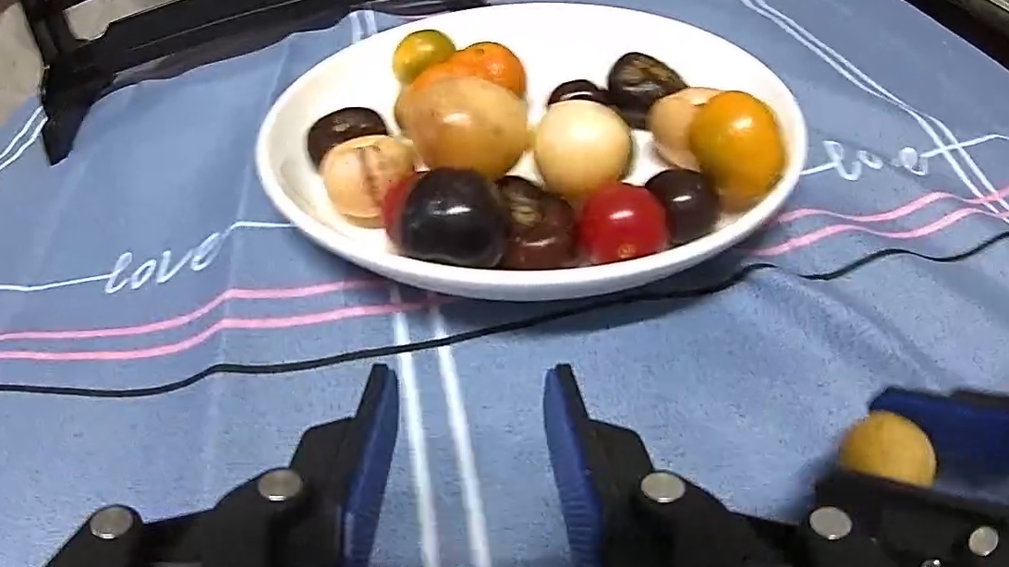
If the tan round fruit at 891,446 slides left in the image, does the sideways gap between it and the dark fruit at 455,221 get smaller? yes
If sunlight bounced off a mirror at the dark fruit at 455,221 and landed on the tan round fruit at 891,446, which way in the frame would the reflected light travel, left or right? right
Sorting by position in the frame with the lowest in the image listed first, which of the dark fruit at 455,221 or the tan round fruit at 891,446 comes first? the tan round fruit
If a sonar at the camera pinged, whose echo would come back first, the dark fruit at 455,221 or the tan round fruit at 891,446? the tan round fruit
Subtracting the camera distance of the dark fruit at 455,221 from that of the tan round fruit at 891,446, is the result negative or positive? negative
